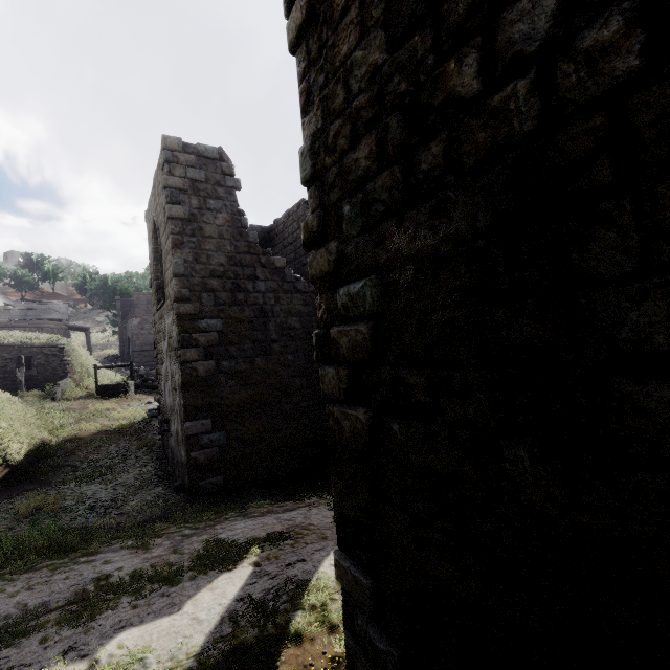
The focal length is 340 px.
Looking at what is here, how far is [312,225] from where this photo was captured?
3.73 meters

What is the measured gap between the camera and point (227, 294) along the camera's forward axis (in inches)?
408

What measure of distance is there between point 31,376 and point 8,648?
21.7 meters

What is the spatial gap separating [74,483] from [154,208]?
9.61 meters

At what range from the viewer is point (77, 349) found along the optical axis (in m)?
24.2

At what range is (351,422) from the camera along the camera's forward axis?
3350 mm

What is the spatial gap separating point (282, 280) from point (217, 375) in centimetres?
381

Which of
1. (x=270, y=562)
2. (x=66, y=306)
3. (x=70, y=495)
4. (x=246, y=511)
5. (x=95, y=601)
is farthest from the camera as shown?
(x=66, y=306)

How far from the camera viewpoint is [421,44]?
2418 millimetres

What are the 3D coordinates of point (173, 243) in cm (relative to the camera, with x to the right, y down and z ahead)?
(-465, -263, 963)

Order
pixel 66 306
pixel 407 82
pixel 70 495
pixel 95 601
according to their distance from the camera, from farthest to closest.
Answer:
pixel 66 306, pixel 70 495, pixel 95 601, pixel 407 82

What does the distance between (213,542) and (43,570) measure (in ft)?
9.23

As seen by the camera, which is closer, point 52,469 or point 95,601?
point 95,601

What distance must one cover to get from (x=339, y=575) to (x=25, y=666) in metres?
3.99

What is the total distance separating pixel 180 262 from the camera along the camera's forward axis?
31.7ft

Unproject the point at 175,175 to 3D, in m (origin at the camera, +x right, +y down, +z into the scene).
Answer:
(-4.64, -4.64, 9.73)

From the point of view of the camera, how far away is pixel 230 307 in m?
10.4

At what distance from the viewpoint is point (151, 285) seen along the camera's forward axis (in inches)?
554

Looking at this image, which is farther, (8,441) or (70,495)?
(8,441)

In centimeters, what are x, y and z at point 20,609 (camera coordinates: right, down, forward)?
(-471, 411, 501)

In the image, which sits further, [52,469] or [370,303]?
[52,469]

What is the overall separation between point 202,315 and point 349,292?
7803 mm

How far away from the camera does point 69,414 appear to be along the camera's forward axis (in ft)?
54.0
